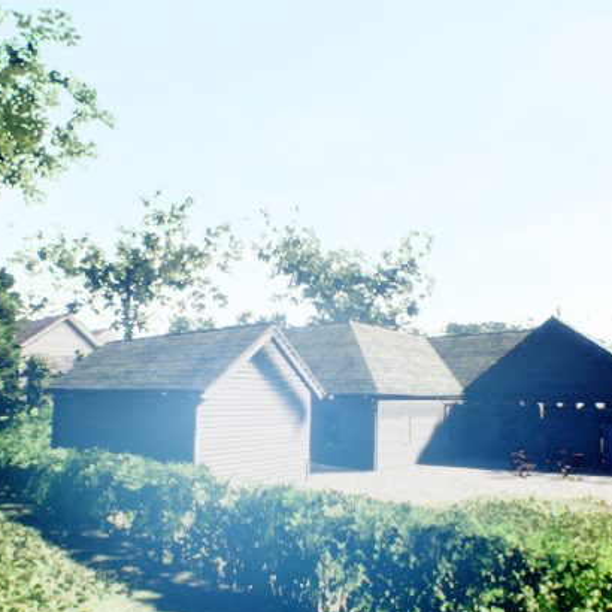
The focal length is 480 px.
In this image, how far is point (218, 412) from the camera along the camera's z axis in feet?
47.1

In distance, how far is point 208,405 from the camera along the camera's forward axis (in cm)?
1409

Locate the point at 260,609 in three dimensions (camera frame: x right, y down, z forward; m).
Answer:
(-0.71, 4.74, 6.91)

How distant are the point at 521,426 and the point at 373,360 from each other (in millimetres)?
9491

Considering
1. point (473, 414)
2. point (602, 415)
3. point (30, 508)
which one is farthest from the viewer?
point (473, 414)

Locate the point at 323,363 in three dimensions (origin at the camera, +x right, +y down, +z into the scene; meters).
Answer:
(0.90, 3.28, 25.80)

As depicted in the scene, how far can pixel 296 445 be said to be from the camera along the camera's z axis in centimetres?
1687

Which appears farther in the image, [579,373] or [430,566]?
[579,373]

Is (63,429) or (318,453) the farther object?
(318,453)

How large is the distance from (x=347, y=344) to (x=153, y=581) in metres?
19.8

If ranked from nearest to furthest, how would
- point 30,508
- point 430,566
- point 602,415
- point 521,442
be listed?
point 430,566 → point 30,508 → point 602,415 → point 521,442

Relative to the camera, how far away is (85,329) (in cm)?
5813

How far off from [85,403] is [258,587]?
1348 centimetres

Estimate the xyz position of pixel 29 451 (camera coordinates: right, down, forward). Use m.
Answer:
(-8.85, 4.70, 14.49)

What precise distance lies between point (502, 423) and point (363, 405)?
15120 mm

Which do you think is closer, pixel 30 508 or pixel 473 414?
pixel 30 508

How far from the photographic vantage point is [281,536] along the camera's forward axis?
268 inches

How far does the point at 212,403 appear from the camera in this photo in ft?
46.7

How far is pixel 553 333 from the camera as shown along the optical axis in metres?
26.5

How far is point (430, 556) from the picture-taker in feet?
17.8

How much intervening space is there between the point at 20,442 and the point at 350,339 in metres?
17.0

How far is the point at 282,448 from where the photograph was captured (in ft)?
53.6

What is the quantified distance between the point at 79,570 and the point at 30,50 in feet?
66.0
